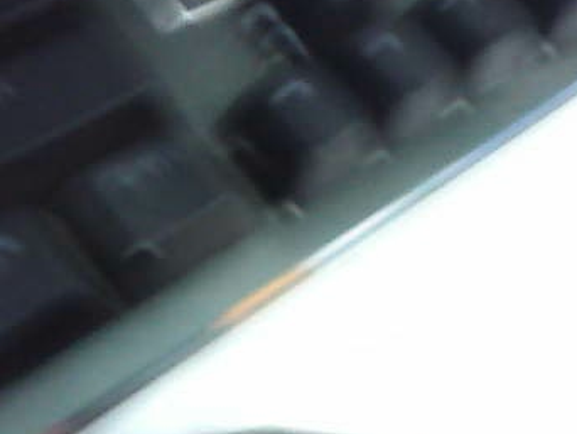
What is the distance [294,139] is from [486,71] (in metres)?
0.039

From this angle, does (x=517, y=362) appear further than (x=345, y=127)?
Yes

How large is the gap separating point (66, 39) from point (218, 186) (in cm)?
2.9

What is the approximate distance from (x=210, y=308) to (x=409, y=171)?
0.130 feet

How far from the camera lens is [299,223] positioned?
0.377 feet

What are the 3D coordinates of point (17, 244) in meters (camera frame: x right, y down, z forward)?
(-0.032, 0.003, 0.095)

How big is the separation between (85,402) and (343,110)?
0.053 m

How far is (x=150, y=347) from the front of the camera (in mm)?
104

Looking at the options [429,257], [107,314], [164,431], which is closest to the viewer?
[107,314]

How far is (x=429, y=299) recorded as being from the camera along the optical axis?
14.4 cm

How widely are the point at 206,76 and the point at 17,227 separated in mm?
41

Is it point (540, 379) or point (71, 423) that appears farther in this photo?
point (540, 379)

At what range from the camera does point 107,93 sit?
0.106 meters

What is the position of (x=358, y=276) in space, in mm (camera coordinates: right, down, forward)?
(13, 11, 144)

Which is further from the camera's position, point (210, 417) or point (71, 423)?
point (210, 417)

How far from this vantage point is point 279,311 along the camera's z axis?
13.8 centimetres

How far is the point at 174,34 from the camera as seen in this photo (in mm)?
125

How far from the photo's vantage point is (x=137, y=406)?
12.5 centimetres

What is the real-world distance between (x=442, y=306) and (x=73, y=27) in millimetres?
80

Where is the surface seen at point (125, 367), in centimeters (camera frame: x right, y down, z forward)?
(-2.1, 2.0, 10.3)

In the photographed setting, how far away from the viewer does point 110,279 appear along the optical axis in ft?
0.327

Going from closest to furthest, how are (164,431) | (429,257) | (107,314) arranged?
(107,314)
(164,431)
(429,257)

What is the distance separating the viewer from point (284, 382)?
0.431 ft
